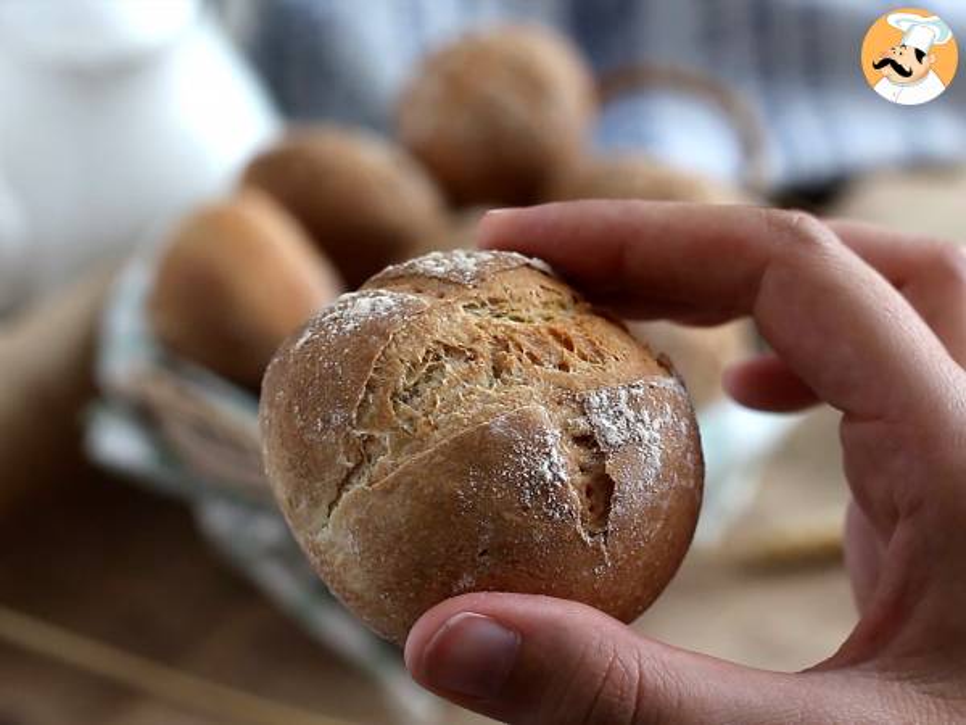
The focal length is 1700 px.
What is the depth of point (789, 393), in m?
0.35
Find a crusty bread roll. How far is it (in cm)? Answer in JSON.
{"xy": [480, 445], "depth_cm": 26.0}
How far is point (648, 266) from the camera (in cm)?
31.1
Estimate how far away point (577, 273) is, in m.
0.31
